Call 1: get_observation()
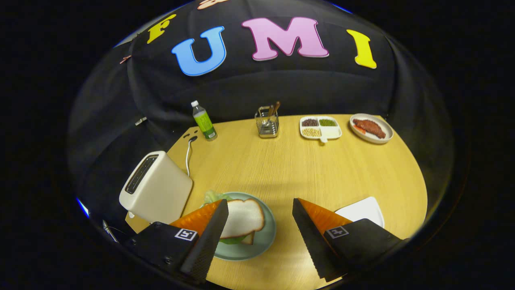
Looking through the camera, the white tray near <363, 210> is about 18.4 centimetres away.
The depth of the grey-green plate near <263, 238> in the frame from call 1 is 19.8 centimetres.
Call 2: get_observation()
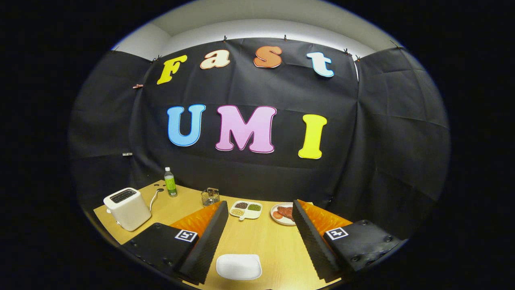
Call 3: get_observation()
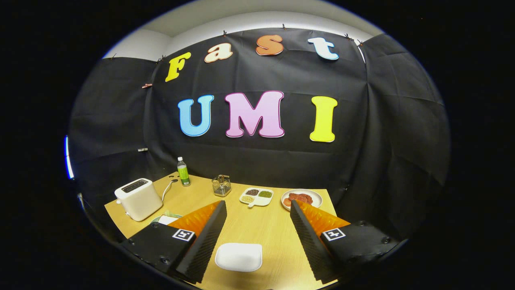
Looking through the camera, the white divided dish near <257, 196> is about 60.8 centimetres away.
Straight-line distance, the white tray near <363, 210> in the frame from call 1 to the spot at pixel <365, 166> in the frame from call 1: 15.8 centimetres.
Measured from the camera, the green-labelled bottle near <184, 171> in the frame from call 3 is 72.4 centimetres away.
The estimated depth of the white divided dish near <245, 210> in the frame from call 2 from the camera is 58.4 centimetres.
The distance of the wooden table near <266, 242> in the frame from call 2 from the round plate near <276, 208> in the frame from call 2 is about 24.9 centimetres.
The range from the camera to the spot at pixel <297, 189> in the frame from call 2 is 77.9 centimetres.
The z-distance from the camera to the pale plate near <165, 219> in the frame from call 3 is 35.1 centimetres.
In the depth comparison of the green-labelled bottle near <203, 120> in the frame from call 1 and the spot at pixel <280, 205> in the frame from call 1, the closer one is the spot at pixel <280, 205> in the frame from call 1.
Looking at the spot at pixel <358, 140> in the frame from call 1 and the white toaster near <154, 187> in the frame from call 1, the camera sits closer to the white toaster near <154, 187> in the frame from call 1.
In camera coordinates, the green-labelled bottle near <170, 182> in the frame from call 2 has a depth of 63.6 centimetres.
